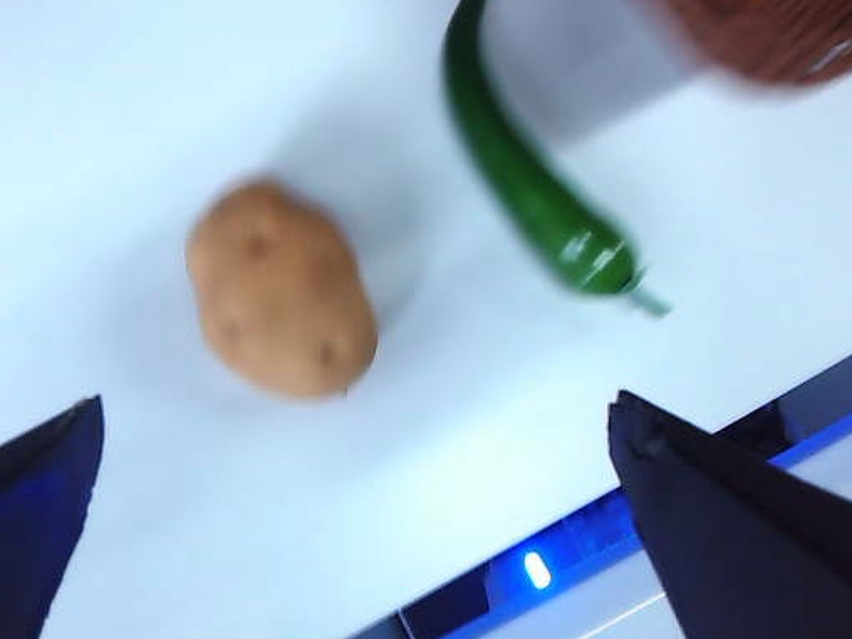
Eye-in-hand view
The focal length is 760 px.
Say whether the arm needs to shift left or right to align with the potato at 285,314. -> left
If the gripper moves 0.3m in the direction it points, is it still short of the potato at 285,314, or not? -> no
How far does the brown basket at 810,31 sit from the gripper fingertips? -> 21.5cm
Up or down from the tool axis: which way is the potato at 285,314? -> down
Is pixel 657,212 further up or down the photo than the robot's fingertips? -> up
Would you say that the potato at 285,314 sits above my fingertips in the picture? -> yes
